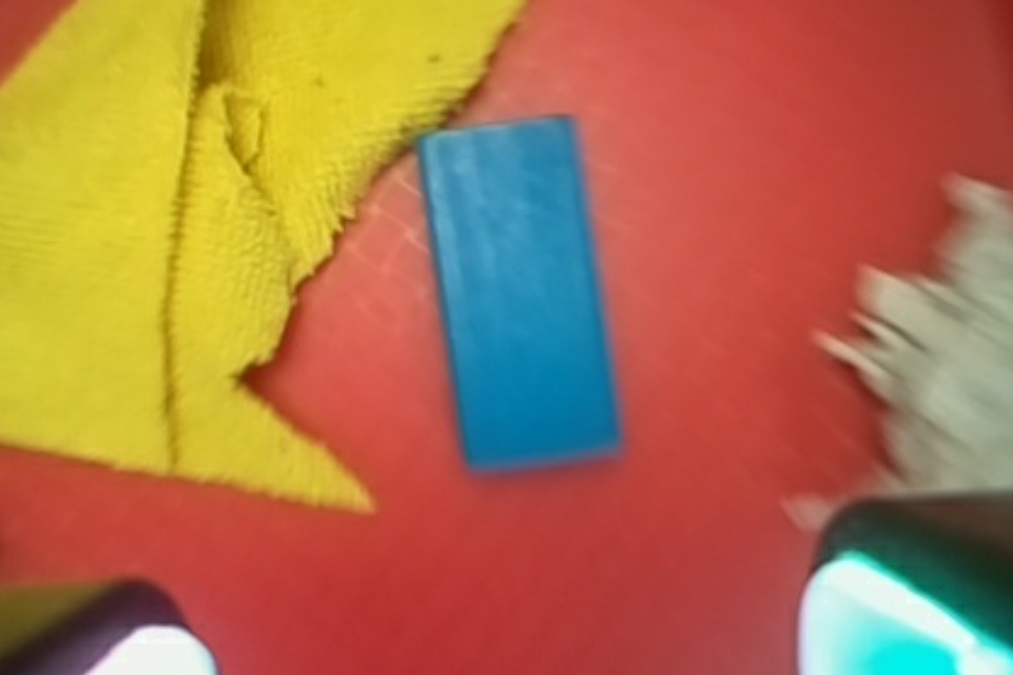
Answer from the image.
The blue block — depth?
5.7 inches or so.

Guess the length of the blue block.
Probably 2.5 inches.

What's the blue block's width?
It's about 1.1 inches across.

